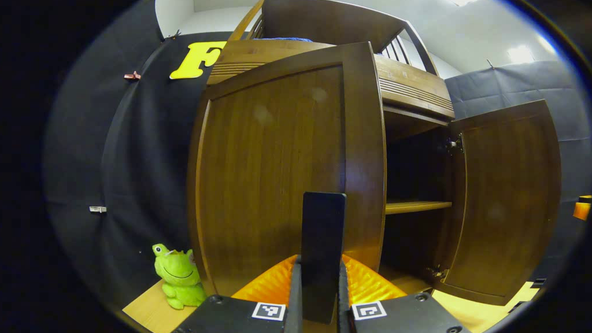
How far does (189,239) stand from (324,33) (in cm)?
109.8

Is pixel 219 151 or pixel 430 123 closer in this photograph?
pixel 219 151

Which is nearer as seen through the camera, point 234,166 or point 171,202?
point 234,166

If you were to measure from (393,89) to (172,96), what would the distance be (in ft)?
2.666

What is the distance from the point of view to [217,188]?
0.222 meters

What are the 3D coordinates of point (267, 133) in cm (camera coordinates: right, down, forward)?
(-3.1, -4.0, 19.3)

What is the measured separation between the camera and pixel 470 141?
0.829 feet

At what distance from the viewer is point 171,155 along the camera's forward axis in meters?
0.616

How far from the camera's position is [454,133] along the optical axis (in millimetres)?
296

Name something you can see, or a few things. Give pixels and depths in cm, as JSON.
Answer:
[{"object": "green frog toy", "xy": [178, 275], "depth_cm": 29.4}, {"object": "shelf", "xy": [415, 207], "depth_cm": 28.6}]

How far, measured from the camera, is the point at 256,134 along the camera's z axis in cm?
19.9

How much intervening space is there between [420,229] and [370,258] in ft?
1.323

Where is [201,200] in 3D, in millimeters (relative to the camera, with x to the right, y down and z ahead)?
(-137, 53, 237)

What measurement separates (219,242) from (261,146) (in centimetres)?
15.6

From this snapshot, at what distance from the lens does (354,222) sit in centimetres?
13.8

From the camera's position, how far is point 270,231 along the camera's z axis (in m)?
0.179

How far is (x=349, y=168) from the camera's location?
0.147m

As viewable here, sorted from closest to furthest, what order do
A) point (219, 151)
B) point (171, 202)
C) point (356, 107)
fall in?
point (356, 107), point (219, 151), point (171, 202)
